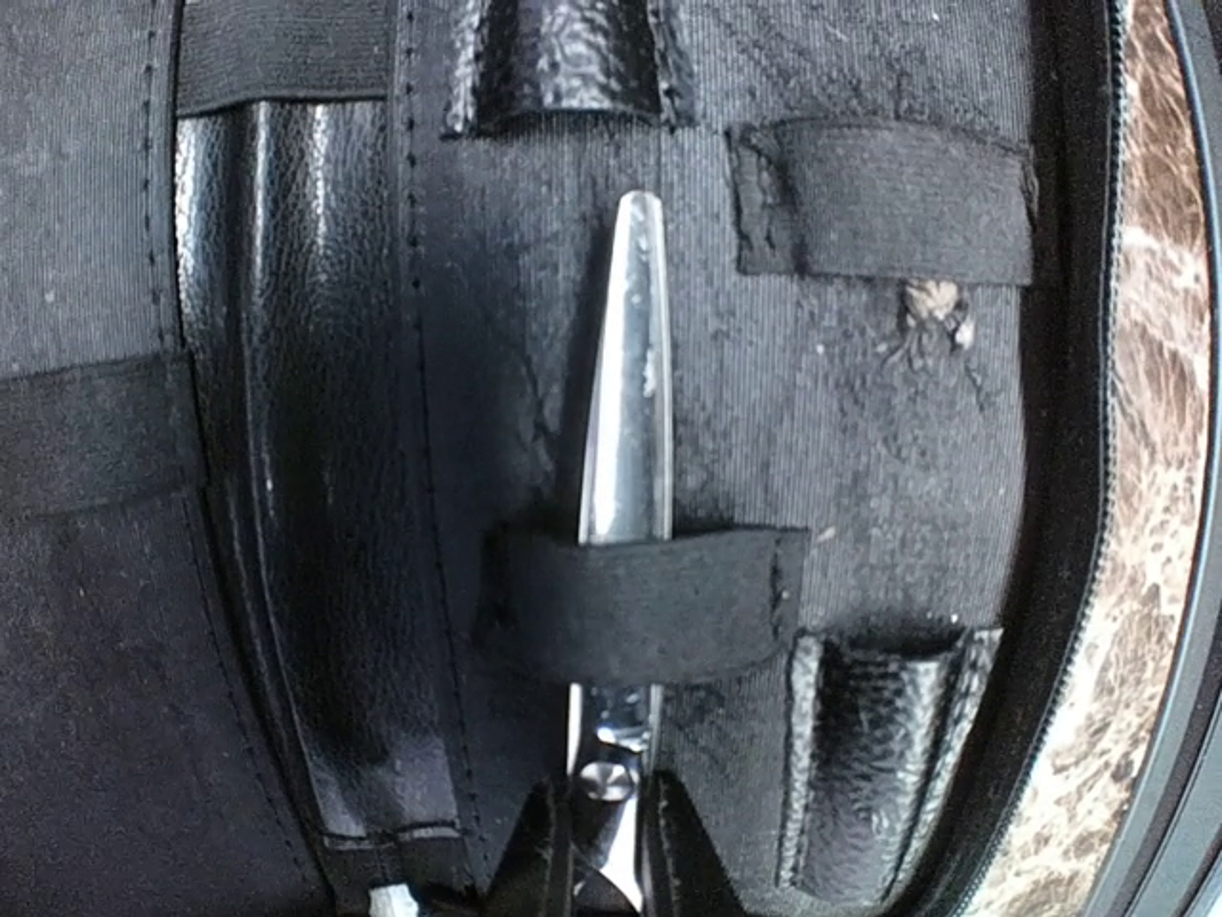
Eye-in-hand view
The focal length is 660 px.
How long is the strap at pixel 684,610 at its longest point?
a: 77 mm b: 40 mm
b: 40 mm
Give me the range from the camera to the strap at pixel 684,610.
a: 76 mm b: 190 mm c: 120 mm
a: 76 mm
